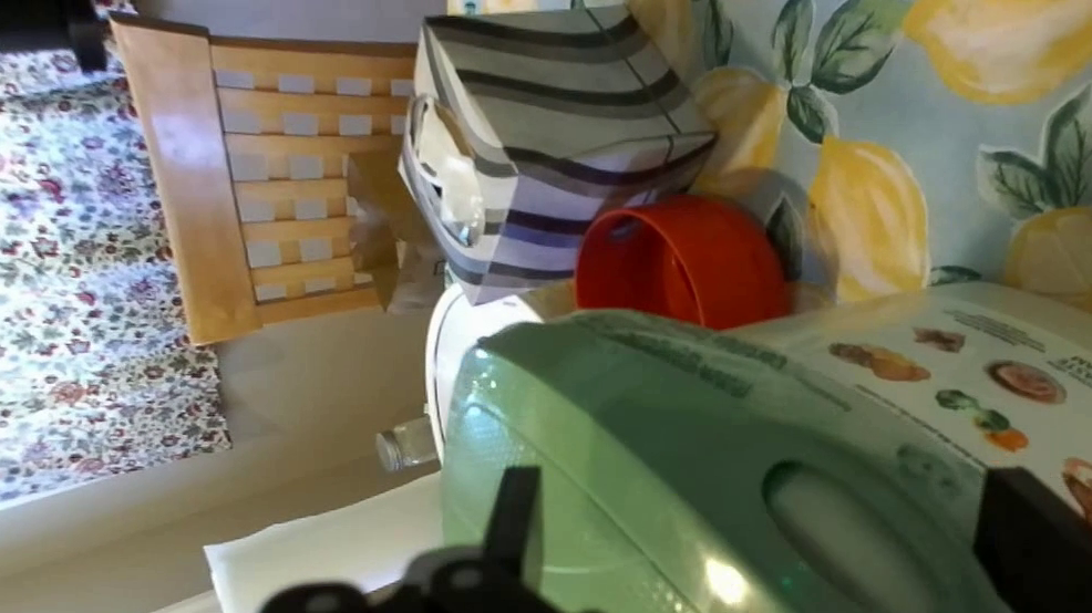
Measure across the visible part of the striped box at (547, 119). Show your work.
Actual size: about 15.9 cm
Edge pixels: (415, 198), (659, 52)
Size in pixels = sqrt((659 - 415)^2 + (198 - 52)^2) = 284 px
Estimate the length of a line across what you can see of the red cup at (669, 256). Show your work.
Actual size: about 11.6 cm
Edge pixels: (582, 243), (782, 274)
Size in pixels = sqrt((782 - 582)^2 + (274 - 243)^2) = 202 px
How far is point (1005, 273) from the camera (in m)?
0.340
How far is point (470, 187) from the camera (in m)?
0.413
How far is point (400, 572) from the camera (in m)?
0.855
